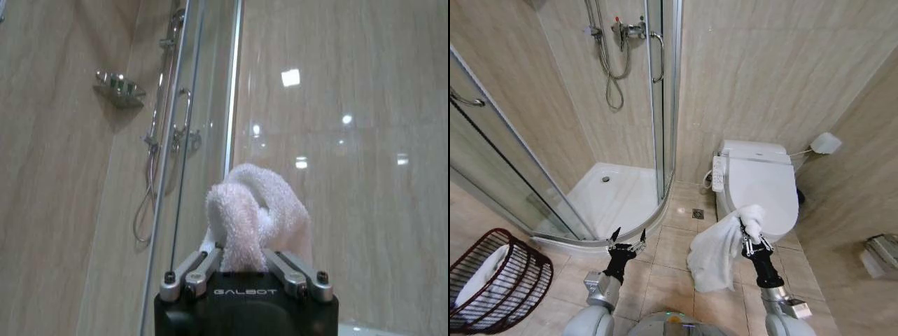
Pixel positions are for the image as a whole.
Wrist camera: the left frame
Prompt: Can you tell how far point [228, 97] is from the camera?
(a) 1.94 metres
(b) 0.82 metres
(c) 1.26 metres
Response: c

Prompt: Estimate depth: point [284, 24].
(a) 2.70 metres
(b) 1.32 metres
(c) 0.64 metres
Response: b

Prompt: Calculate the distance from point [66, 208] to point [284, 24].
(a) 1.46 metres
(b) 0.75 metres
(c) 2.86 metres
Response: a

Prompt: How far away from the viewer does point [66, 208] sit?
(a) 0.38 metres
(b) 0.21 metres
(c) 1.27 metres
(d) 0.70 metres
Response: c

Prompt: How far does the camera sit from point [72, 246]?
(a) 1.30 metres
(b) 2.05 metres
(c) 3.23 metres
Response: a

